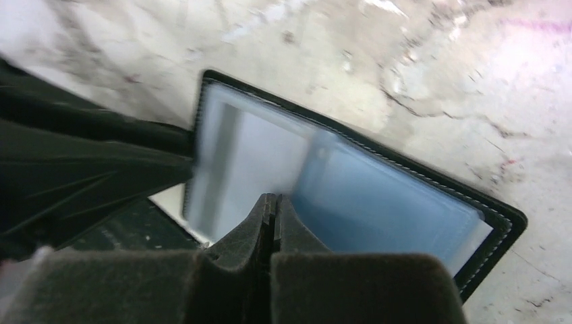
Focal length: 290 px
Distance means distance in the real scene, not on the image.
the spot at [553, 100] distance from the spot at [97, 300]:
13.5 centimetres
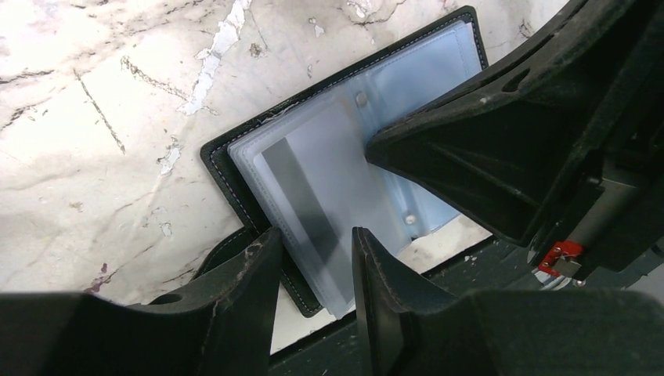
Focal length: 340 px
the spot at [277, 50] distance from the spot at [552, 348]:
14.6 centimetres
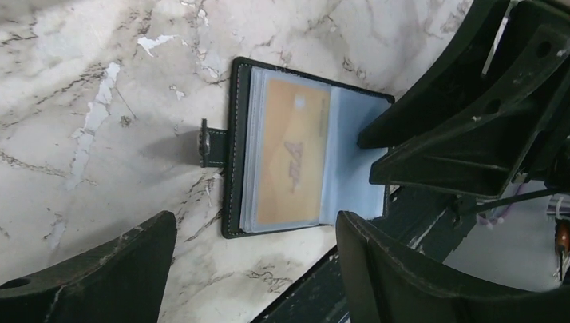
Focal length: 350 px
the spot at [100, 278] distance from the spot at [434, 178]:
20.5 centimetres
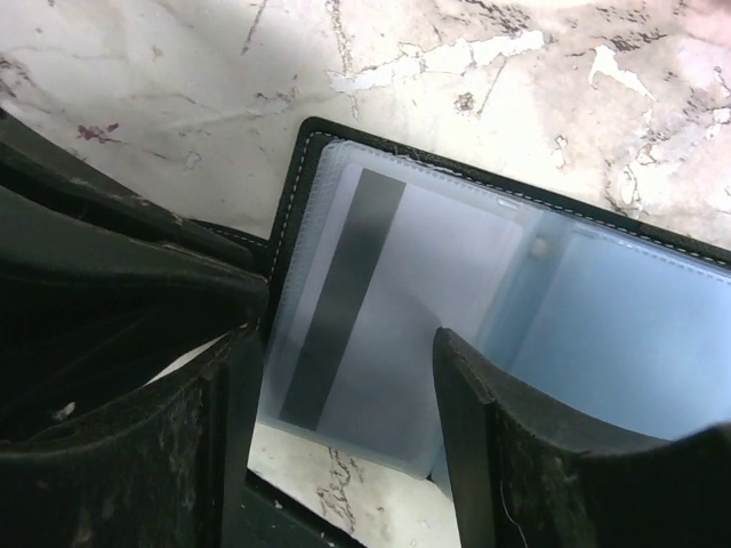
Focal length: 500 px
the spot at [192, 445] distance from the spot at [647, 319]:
12.7 centimetres
